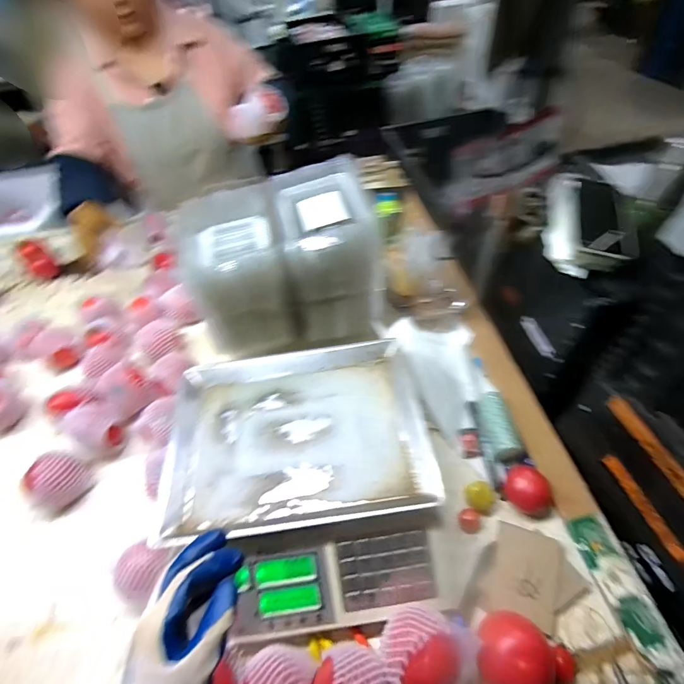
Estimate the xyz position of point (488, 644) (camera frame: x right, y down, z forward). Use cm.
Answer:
(15.7, 32.4, 40.7)

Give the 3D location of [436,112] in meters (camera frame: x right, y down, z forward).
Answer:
(0.597, -1.452, 2.406)

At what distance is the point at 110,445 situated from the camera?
2.091ft

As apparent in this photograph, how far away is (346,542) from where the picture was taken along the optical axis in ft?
1.519

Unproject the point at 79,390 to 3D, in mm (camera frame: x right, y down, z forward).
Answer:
(-464, 85, 673)

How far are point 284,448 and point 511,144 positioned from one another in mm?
518

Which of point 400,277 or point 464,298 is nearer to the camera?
point 400,277

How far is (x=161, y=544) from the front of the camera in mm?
439

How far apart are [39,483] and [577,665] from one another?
0.765 metres

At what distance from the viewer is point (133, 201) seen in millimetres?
1019

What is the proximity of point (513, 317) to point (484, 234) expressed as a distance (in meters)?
0.157

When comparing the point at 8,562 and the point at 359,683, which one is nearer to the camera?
the point at 359,683

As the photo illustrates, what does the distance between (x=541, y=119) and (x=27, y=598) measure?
968mm

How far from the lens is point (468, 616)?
0.467 metres

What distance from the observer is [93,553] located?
1.876 feet

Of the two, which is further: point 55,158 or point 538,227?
point 55,158

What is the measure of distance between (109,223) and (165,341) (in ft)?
1.031

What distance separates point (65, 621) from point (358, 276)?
649mm

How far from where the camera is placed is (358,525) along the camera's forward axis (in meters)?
0.465

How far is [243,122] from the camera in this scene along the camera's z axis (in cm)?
80.1

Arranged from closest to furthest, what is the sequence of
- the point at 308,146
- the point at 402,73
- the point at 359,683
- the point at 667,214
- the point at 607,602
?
the point at 359,683, the point at 607,602, the point at 667,214, the point at 402,73, the point at 308,146

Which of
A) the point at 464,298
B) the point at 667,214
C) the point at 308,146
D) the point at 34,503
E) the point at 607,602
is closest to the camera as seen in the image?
the point at 607,602

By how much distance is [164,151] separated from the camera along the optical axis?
98.3 cm
